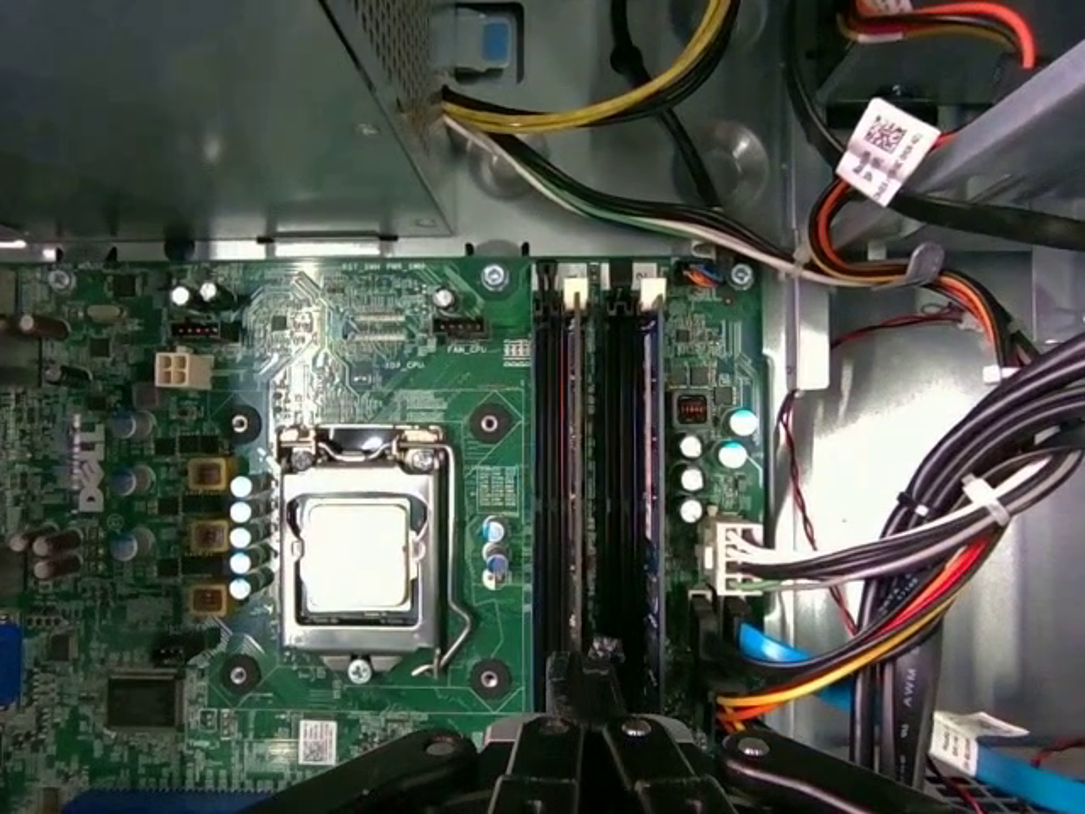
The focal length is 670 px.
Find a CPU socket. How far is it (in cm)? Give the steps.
Pixel: (360, 550)
Endpoints: (365, 426), (365, 655)
Size in the image = 655 − 426 = 229 px
Actual size ≈ 6.7 cm
Distance = focal length × actual size ÷ size in the image = 670 × 6.7 ÷ 229 = 19.6 cm
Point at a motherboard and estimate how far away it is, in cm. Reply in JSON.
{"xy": [341, 340], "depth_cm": 20.1}
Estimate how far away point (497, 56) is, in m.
0.21
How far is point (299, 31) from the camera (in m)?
0.10
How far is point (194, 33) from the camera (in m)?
0.10
